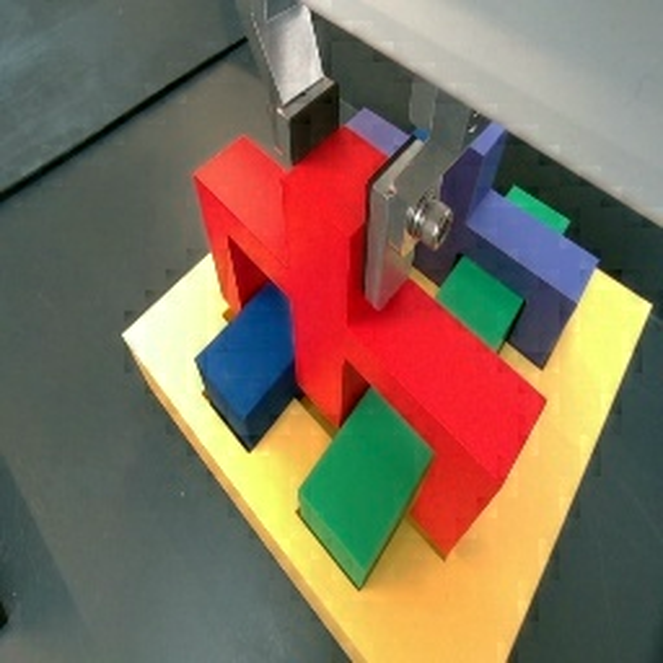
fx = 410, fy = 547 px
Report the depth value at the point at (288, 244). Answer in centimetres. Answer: around 15.1 cm
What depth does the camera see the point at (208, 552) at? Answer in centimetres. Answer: around 23.7 cm
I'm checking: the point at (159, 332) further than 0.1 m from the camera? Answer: yes
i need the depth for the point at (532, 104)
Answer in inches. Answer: around 2.6 in
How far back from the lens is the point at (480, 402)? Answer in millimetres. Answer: around 134 mm
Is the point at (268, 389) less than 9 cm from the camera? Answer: no
